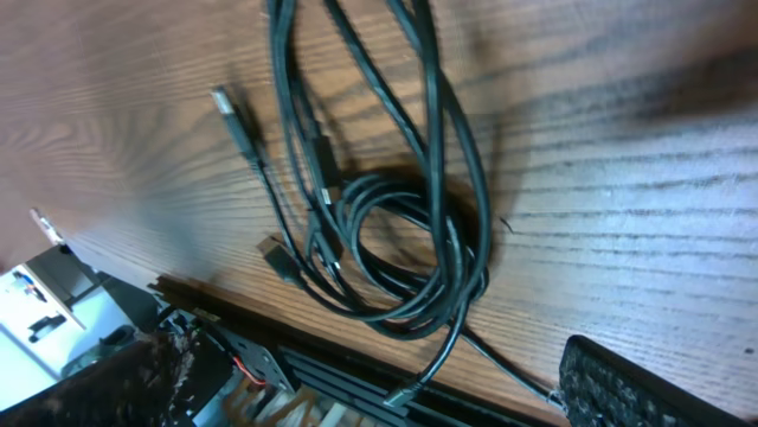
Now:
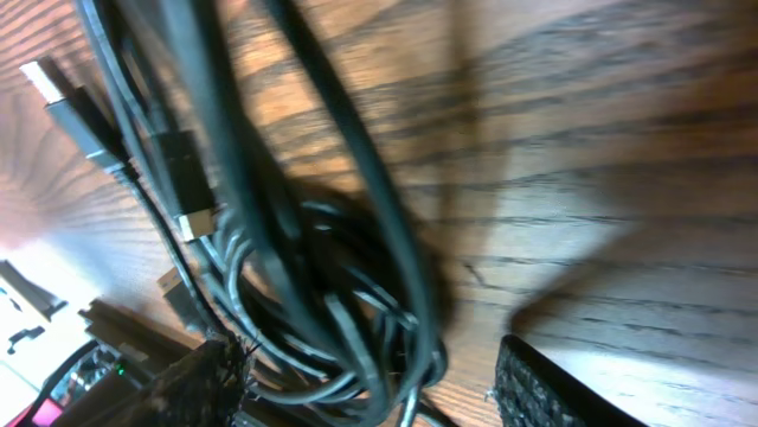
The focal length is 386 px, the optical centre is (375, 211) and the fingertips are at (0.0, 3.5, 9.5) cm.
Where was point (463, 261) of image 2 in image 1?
[500, 217]
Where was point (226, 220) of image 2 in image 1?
[351, 190]
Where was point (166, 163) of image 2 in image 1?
[316, 155]
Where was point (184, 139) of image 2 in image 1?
[326, 141]
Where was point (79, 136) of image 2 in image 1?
[239, 137]
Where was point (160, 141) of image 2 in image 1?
[313, 142]
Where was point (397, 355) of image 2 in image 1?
[470, 267]
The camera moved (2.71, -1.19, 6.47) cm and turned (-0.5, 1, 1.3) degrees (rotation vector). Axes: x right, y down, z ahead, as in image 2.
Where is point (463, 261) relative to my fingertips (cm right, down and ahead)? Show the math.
Same point in image 1: (500, 217)
Lens distortion: small
Corrected for the turn = (500, 217) rotated by (0.5, -1, -1.3) degrees = (493, 211)
Parallax in y = 211 − 261 = -50 px
Pixels from centre = 211 − 211 = 0 px
Depth = (focal length × move down − pixels from centre × move ahead) / parallax = (386 × (-1.19) − 0 × 6.47) / (-50) = (-459.34 − 0) / (-50) = -459.34 / (-50) = 9.2 cm
Right of the camera = (x − centre x) × depth / focal length = (463 − 375) × 9.2 / 386 = 2.1 cm
Down from the camera = (y − centre y) × depth / focal length = (261 − 211) × 9.2 / 386 = 1.2 cm
From the fingertips = (right, down, depth) − fingertips = (2.1, 1.2, 9.2) − (0.0, 3.5, 9.5) = (2.1, -2.3, -0.3) cm
Between the fingers? no
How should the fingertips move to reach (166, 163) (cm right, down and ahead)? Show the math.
Same point in image 1: (316, 155)
Lens distortion: small
Corrected for the turn = (316, 155) rotated by (0.5, -1, -1.3) degrees = (308, 153)
Parallax in x = 308 − 166 = 142 px
Pixels from centre = 308 − 375 = -67 px
Depth = (focal length × move right − pixels from centre × move ahead) / parallax = (386 × 2.71 − (-67) × 6.47) / 142 = (1046.06 − (-433.49)) / 142 = 1479.55 / 142 = 10.4 cm
Right of the camera = (x − centre x) × depth / focal length = (166 − 375) × 10.4 / 386 = -5.6 cm
Down from the camera = (y − centre y) × depth / focal length = (163 − 211) × 10.4 / 386 = -1.3 cm
From the fingertips = (right, down, depth) − fingertips = (-5.6, -1.3, 10.4) − (0.0, 3.5, 9.5) = (-5.6, -4.8, 0.9) cm
Between the fingers? no
